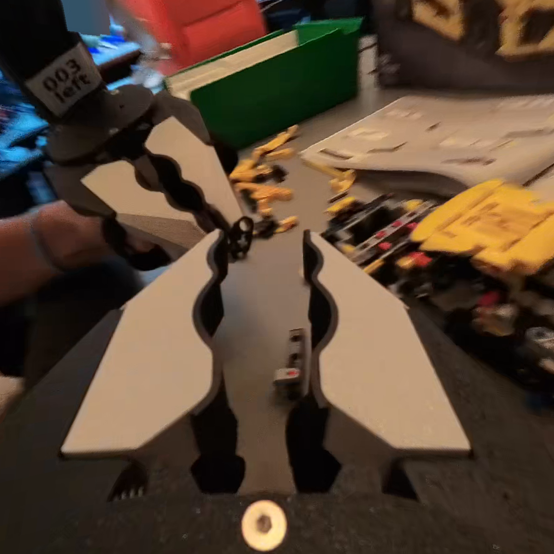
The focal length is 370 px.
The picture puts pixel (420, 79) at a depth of 20.7 inches.
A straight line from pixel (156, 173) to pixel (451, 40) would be 18.0 inches long.
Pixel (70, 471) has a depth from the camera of 2.3 inches.
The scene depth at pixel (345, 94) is 22.9 inches.
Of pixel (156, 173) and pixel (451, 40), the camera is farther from pixel (451, 40).
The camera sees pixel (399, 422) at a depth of 2.7 inches.
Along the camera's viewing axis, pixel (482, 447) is 2.5 inches out.
